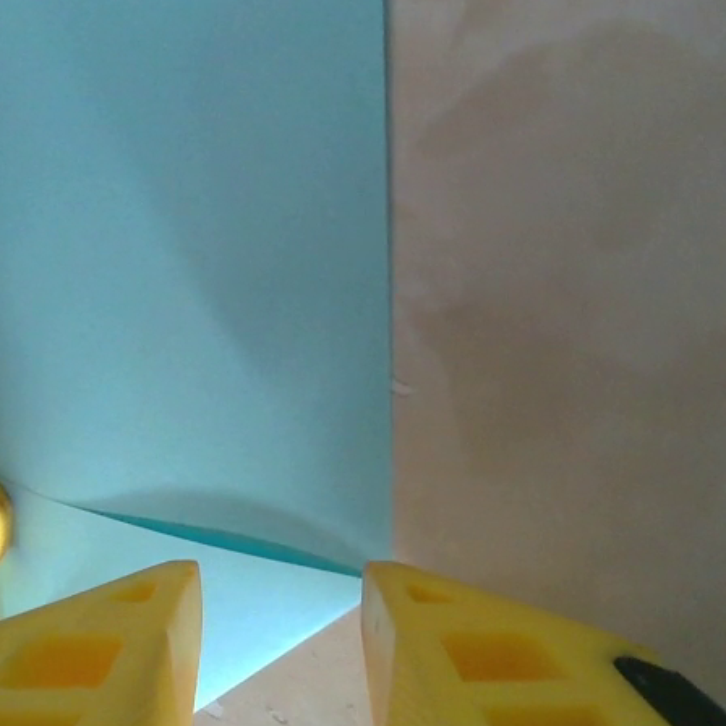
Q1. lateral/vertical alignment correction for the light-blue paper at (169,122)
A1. 1.9 centimetres left, then 6.1 centimetres up.

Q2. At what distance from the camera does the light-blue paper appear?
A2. Roughly 10.7 centimetres.

